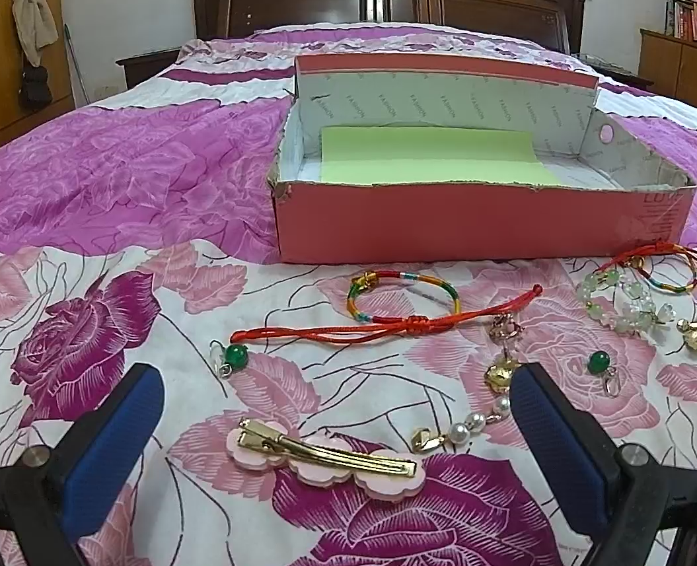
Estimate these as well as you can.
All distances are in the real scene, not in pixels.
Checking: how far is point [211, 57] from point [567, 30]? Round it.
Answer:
roughly 71in
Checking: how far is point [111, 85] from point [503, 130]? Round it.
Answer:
roughly 91in
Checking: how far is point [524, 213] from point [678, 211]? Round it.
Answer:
roughly 5in
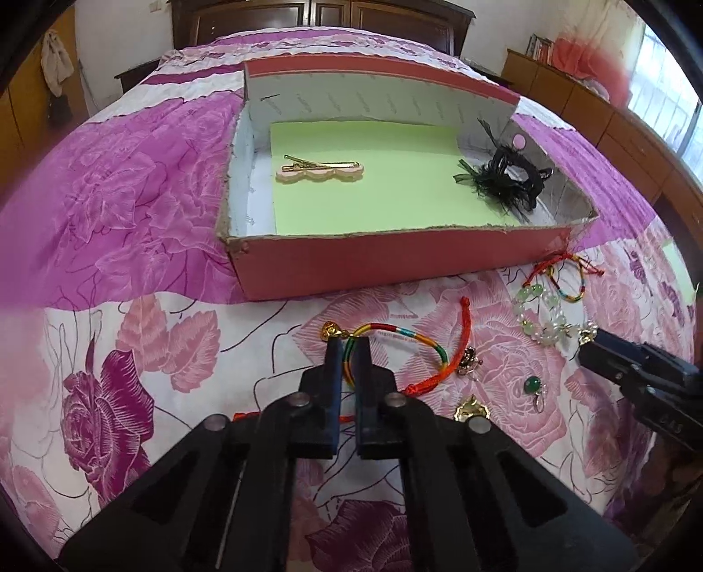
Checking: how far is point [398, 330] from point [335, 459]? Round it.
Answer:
roughly 3in
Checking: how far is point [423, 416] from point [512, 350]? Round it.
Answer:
roughly 4in
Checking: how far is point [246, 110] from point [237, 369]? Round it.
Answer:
roughly 7in
